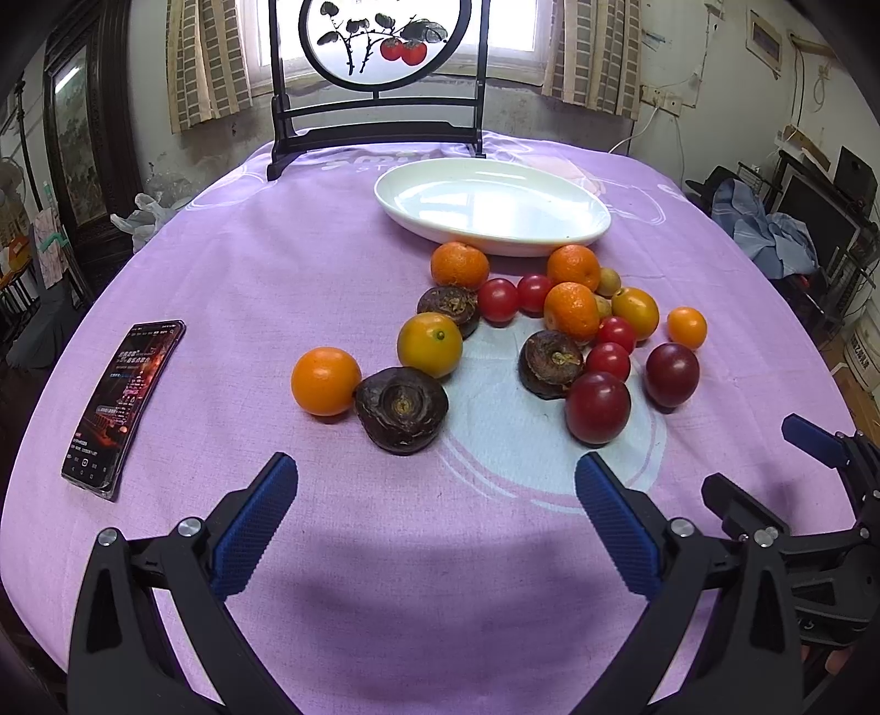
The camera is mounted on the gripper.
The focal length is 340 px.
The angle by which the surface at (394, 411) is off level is 16 deg.
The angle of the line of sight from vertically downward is 40 deg.
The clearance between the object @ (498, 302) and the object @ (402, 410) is 0.075 meters.
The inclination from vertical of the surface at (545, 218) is 88 deg.
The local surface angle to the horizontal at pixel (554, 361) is 14 deg.
